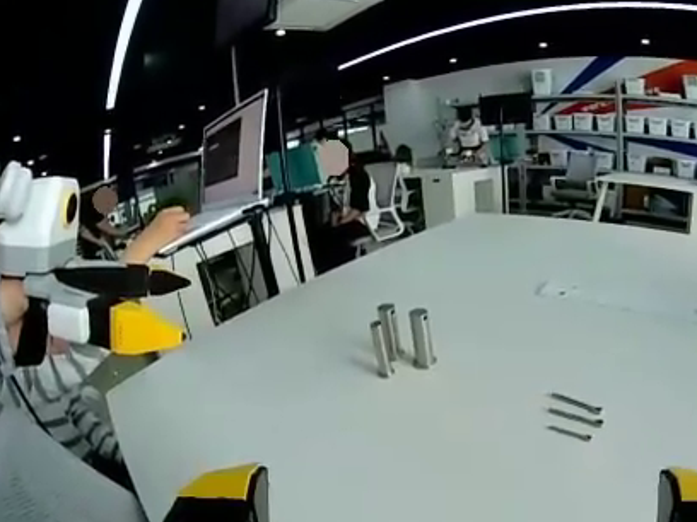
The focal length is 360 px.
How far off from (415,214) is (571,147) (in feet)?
9.05

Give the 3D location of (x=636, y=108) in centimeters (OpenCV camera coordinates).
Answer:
(371.5, -235.9, 351.1)

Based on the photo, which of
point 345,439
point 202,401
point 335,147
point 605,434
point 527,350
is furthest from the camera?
point 335,147

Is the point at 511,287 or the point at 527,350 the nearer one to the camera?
the point at 527,350

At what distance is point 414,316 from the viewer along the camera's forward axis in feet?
1.21

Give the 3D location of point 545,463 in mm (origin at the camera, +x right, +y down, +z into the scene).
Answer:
(143, 153, 211)

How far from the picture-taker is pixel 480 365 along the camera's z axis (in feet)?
1.17

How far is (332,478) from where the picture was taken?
25.3cm

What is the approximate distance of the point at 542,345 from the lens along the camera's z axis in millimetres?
366

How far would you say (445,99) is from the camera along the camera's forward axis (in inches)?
229.26

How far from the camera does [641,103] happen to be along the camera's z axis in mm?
3434

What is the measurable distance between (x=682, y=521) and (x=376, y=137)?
667.9 cm

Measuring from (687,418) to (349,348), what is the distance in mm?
396

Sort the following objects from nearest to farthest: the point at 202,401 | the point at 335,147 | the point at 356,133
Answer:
the point at 202,401 < the point at 335,147 < the point at 356,133

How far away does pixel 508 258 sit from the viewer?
0.69 meters

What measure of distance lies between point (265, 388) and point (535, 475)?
306 mm

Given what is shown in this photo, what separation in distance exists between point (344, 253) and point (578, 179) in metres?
3.62

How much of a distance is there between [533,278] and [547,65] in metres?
5.83

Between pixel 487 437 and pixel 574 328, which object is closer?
pixel 487 437

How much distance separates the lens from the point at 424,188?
148.29 inches

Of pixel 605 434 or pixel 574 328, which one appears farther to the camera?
pixel 574 328

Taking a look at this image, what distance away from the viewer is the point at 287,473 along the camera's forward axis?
0.877ft

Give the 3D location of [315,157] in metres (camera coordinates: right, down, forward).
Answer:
(-0.205, -0.575, 1.972)
